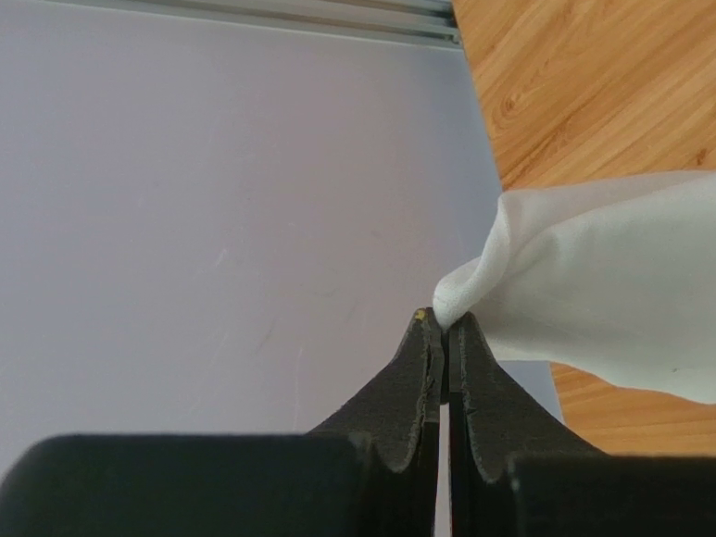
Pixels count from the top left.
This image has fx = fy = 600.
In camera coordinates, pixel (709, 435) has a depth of 12.3 inches.
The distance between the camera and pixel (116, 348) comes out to 16.0 inches.
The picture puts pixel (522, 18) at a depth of 16.9 inches.
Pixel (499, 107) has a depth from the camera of 18.4 inches.
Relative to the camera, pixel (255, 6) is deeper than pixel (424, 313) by 14.1 inches.
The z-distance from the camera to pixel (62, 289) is 16.0 inches.
